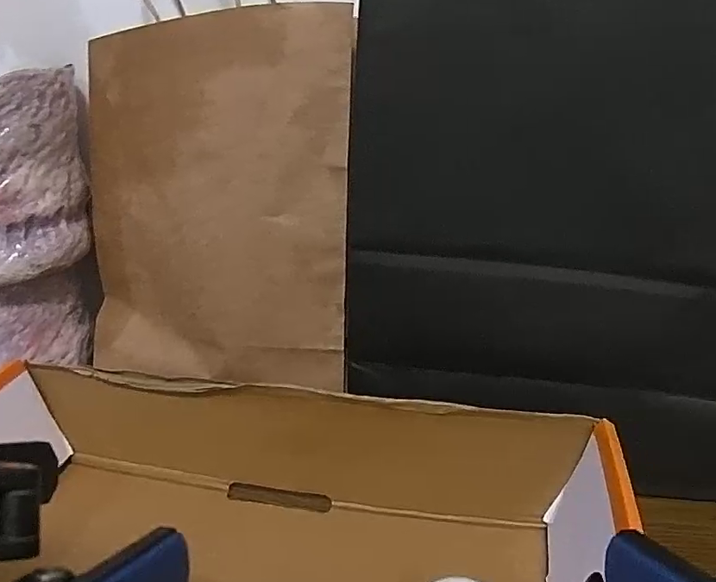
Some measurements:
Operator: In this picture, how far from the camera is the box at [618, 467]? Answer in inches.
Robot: Roughly 9.6 in.
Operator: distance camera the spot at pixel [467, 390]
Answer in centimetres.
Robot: About 34.9 cm.
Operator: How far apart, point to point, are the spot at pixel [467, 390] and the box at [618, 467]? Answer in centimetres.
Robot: About 11.7 cm, straight-line.
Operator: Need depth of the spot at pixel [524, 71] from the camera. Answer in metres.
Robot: Somewhere near 0.294 m.
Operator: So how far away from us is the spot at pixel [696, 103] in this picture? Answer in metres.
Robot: 0.273 m or so.
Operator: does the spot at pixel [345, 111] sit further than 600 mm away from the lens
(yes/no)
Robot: no
